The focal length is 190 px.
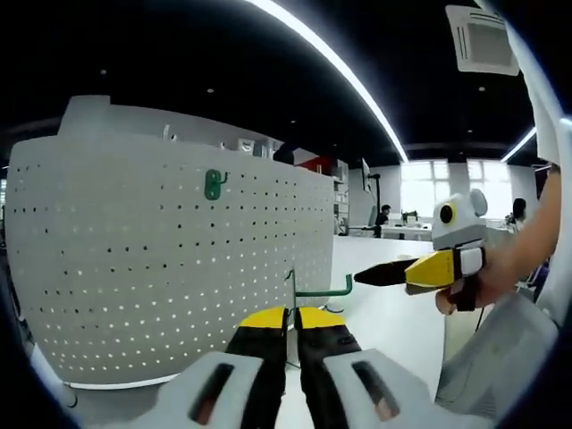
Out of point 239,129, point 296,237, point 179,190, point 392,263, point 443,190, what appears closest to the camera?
point 392,263

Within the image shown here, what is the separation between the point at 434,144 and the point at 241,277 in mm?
5598

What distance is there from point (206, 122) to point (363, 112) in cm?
270.8

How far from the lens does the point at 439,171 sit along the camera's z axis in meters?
4.210

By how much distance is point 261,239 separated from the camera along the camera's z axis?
13.02 inches

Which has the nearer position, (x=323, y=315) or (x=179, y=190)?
(x=323, y=315)

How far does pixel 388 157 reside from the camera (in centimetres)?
477.8

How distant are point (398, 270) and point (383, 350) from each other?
0.246 meters

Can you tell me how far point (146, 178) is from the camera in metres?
0.183

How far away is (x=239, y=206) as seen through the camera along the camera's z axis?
0.294m

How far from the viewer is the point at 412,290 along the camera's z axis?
176mm

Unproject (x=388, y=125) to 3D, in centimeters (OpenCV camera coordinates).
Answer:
(176.5, -166.2, 273.4)

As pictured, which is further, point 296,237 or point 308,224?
point 308,224

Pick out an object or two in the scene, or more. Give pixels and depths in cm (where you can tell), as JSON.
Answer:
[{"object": "bench", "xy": [394, 313], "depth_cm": 42.2}, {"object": "green hook", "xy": [315, 291]}, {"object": "white pegboard", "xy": [170, 269], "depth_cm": 21.1}]

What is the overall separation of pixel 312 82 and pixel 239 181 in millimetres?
2614

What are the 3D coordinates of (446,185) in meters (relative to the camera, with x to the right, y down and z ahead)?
(4.652, -0.990, 4.088)

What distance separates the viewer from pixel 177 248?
0.220 m

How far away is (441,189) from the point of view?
420.1 cm
